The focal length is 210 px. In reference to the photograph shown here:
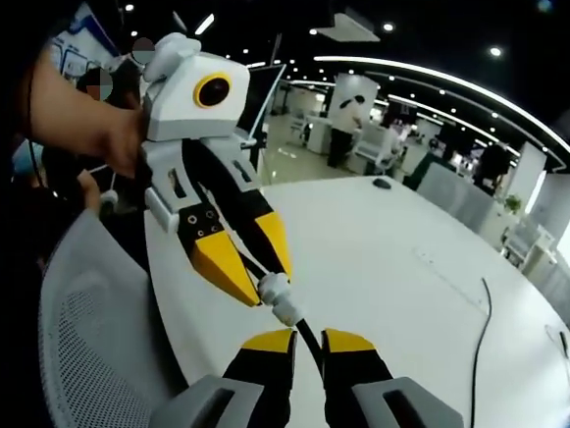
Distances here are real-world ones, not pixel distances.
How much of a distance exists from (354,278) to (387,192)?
625 millimetres

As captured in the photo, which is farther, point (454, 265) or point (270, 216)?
point (454, 265)

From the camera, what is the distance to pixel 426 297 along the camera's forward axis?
0.347m

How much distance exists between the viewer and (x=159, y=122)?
10.7cm

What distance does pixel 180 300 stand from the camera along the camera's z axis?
0.275 metres

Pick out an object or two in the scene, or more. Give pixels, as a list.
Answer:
- cable (311, 346)

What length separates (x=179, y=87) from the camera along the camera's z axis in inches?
3.95

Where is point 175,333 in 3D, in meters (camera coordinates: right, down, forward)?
(-0.159, 0.163, 0.227)

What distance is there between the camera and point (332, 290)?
34.8 cm

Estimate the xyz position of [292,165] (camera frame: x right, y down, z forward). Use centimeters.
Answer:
(12.3, -80.1, 335.8)

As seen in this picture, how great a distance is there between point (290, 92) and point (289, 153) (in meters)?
2.563

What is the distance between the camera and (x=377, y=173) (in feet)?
9.234

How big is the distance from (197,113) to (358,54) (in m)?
4.995

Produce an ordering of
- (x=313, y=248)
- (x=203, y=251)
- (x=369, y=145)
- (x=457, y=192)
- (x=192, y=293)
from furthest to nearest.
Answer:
(x=369, y=145) > (x=457, y=192) > (x=313, y=248) > (x=192, y=293) > (x=203, y=251)

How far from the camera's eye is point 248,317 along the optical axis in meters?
0.277

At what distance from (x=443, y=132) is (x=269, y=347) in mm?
3540

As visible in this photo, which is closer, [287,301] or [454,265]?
[287,301]

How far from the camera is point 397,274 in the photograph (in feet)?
1.328
